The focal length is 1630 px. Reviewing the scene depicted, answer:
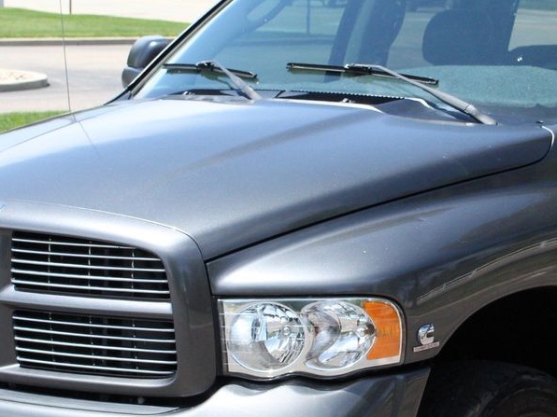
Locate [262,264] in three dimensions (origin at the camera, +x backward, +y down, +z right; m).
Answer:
(-3.84, 0.13, -0.04)

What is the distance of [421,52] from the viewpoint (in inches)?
195

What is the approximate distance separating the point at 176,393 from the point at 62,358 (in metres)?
0.33

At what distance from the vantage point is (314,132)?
174 inches

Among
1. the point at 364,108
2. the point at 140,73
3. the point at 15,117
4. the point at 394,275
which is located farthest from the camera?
the point at 15,117

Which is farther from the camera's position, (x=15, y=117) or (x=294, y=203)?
(x=15, y=117)

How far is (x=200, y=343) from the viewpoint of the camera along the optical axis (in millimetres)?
3803

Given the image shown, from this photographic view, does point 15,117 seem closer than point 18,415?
No

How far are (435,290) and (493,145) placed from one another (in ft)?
1.91

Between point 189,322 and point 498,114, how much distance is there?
1.28 m

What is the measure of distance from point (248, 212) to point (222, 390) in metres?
0.44

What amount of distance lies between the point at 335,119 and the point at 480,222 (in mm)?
604

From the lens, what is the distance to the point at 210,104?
194 inches

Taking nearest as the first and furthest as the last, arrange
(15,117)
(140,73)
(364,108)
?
(364,108)
(140,73)
(15,117)

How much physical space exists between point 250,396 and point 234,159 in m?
0.73

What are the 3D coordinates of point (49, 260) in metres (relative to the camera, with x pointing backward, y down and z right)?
(-4.01, 0.13, -0.55)

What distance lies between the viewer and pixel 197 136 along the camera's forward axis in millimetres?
4460

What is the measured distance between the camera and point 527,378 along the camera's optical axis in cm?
416

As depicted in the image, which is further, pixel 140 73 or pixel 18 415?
pixel 140 73

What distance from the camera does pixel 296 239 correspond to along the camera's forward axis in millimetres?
3913

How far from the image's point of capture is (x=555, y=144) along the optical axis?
443 centimetres

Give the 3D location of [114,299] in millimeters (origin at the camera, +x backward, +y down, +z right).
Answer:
(-3908, 218, -387)

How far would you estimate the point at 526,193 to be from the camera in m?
4.28
